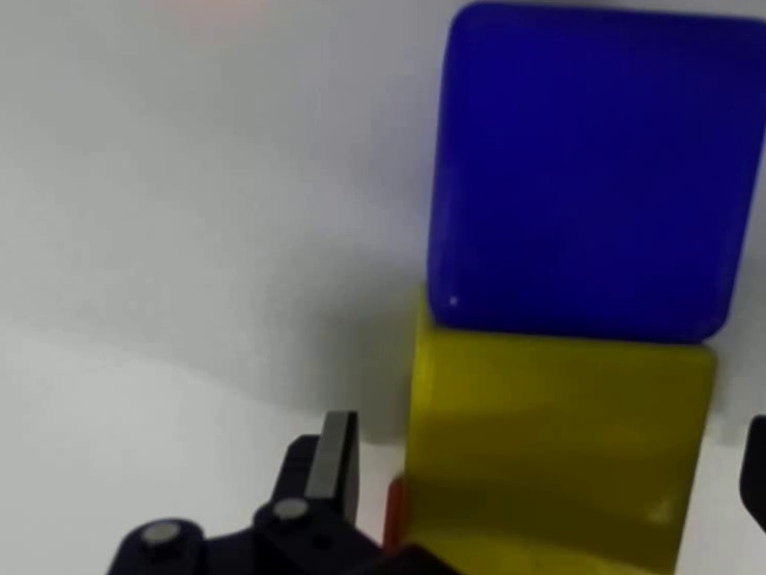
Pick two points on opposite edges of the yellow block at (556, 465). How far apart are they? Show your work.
Physical size ≈ 4.9 cm
Edge pixels: (408, 442), (690, 486)
Apparent size = √((690 − 408)² + (486 − 442)²) = 285 px
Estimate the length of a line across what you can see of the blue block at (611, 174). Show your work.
Physical size ≈ 4.9 cm
Edge pixels: (436, 162), (754, 184)
Apparent size = √((754 − 436)² + (184 − 162)²) = 319 px
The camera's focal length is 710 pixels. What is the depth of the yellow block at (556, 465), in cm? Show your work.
Depth = focal length × physical size / apparent size = 710 × 4.9 / 285 = 12.2 cm
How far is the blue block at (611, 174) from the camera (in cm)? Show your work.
Depth = focal length × physical size / apparent size = 710 × 4.9 / 319 = 10.9 cm
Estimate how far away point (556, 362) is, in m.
0.116
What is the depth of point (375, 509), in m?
0.179
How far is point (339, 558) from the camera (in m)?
0.101
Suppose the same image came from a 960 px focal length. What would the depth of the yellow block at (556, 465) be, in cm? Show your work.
Depth = focal length × physical size / apparent size = 960 × 4.9 / 285 = 16.5 cm
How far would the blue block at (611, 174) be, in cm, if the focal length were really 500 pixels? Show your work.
Depth = focal length × physical size / apparent size = 500 × 4.9 / 319 = 7.7 cm
